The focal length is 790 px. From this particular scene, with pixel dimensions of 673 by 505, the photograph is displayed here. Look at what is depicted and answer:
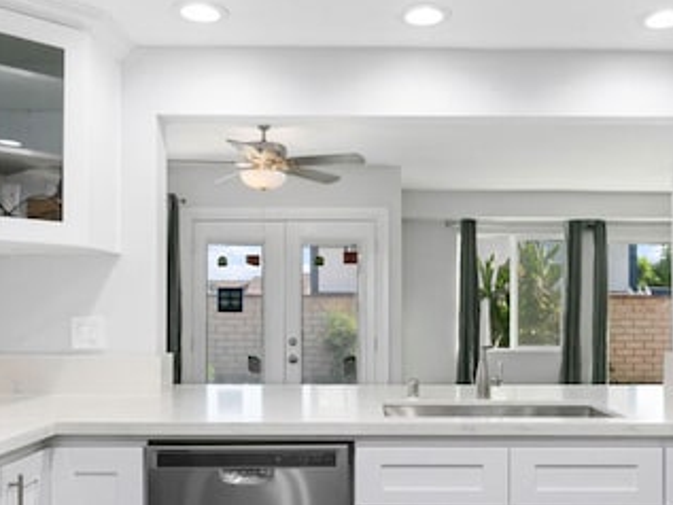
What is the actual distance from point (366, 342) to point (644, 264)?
345 cm

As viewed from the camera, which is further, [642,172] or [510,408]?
[642,172]

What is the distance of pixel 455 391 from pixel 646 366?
5514mm

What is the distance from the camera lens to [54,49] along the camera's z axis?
2.73 meters

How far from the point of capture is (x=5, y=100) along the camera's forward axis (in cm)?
261

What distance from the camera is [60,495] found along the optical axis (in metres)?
2.31

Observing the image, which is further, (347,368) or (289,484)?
(347,368)

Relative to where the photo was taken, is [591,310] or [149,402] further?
[591,310]

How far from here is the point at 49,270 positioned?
3030 millimetres

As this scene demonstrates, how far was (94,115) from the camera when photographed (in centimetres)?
286

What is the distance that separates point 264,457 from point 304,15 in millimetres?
1475

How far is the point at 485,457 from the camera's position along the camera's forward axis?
2.24 m

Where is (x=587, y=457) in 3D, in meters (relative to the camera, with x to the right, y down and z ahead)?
(0.73, 0.60, 2.22)

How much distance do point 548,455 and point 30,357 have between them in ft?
6.30

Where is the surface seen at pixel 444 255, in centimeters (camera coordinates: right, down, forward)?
(108, 4, 779)

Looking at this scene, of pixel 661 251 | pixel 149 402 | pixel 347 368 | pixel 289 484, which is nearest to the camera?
pixel 289 484

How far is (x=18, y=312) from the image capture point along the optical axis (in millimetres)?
3021

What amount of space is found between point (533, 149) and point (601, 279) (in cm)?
241

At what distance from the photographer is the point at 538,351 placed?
307 inches

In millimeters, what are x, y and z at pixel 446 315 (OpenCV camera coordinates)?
(1098, 625, 7731)

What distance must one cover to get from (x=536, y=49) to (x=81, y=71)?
1628 millimetres

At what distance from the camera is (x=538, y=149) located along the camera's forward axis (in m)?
5.77

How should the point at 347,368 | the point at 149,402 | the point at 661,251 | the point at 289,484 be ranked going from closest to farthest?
the point at 289,484
the point at 149,402
the point at 347,368
the point at 661,251
